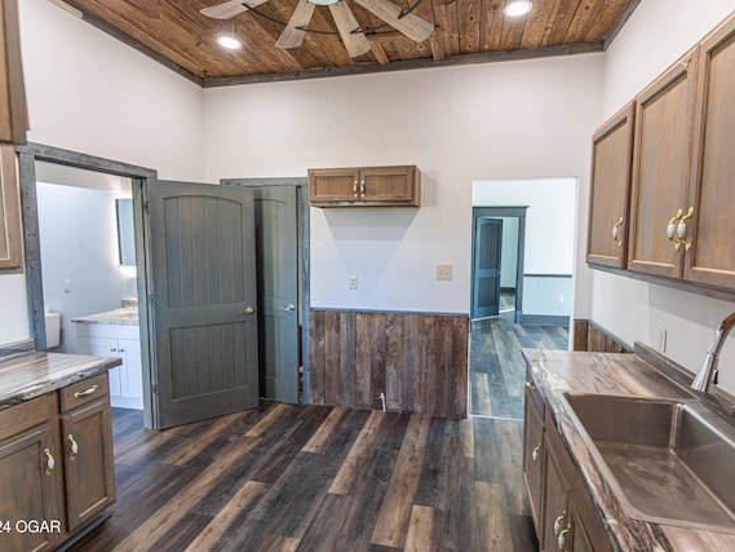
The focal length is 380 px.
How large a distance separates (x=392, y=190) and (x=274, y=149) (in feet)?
4.18

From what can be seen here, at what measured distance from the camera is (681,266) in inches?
45.6

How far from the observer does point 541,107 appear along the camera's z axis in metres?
3.04

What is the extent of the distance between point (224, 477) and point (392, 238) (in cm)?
219

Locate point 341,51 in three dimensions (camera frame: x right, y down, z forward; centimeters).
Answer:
(-20, -179, 305)

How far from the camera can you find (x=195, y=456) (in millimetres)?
2802

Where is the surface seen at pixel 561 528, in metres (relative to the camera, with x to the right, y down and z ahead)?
(0.67, 0.86, 1.30)

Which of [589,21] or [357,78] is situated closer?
[589,21]

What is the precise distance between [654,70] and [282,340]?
335 centimetres

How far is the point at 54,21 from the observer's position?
2.40 metres

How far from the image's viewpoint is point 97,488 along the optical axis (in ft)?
6.73

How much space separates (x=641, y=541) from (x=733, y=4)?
1814mm

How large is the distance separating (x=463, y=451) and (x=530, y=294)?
5095mm

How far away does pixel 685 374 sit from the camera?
5.33ft

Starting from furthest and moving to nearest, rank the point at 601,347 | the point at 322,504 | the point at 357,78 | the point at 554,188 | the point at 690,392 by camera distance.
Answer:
the point at 554,188
the point at 357,78
the point at 601,347
the point at 322,504
the point at 690,392

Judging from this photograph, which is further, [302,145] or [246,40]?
[302,145]

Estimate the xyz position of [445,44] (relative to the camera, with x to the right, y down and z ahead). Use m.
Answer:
(0.60, -1.78, 2.93)

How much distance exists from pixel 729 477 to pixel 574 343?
208 centimetres

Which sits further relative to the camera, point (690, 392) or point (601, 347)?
point (601, 347)

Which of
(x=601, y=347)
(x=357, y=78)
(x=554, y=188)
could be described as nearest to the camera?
(x=601, y=347)

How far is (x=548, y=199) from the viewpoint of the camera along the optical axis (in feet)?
23.5

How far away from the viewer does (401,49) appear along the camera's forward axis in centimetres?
302

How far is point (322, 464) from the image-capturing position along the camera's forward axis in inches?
105
